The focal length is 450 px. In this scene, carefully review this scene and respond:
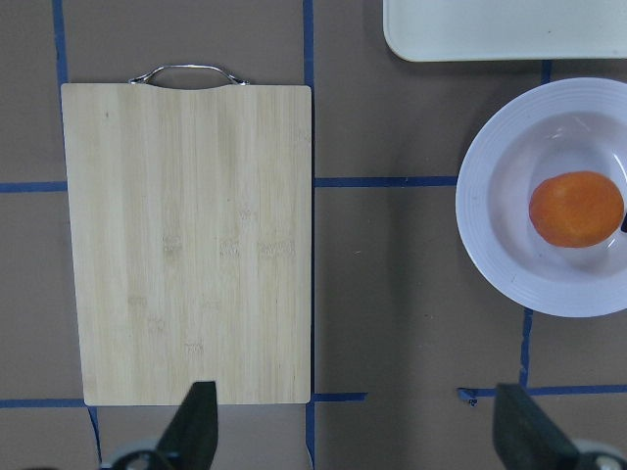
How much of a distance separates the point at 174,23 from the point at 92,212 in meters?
0.20

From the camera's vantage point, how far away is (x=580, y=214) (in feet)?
1.41

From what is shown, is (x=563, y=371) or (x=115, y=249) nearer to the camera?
(x=115, y=249)

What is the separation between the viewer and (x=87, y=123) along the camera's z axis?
446 millimetres

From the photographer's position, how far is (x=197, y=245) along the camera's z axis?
467mm

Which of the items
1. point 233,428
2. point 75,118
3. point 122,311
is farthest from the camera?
point 233,428

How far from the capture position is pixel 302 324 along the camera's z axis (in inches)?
19.10

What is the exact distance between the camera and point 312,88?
1.491 ft

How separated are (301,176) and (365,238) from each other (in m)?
0.10

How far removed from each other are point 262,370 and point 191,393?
0.37 m

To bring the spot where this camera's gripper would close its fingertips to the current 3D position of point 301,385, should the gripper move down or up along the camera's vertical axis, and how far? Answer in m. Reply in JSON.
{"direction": "down", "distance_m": 0.107}

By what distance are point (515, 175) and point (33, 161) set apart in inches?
19.13

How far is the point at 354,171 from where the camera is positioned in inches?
18.52

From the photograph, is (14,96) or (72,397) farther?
(72,397)

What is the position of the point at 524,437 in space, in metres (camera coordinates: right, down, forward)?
(0.057, 0.056, 0.125)

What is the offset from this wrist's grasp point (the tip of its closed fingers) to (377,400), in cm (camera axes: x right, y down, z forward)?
(5.6, 13.0, 35.1)

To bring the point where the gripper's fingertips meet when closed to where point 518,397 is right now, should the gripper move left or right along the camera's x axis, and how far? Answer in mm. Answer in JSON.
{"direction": "right", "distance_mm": 48}

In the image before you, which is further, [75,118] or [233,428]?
[233,428]

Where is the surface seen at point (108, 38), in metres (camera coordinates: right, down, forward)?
(-0.204, -0.191, 0.440)

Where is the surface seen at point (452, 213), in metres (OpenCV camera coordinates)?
(0.143, -0.022, 0.484)

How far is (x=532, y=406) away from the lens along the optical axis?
13.0 cm

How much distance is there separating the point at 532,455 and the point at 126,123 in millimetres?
442

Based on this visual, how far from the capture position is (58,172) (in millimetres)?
459

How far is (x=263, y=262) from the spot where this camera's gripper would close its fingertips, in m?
0.32

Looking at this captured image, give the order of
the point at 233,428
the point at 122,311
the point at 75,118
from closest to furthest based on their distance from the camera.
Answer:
1. the point at 75,118
2. the point at 122,311
3. the point at 233,428

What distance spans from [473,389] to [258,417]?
246mm

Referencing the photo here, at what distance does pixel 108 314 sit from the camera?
47.6 centimetres
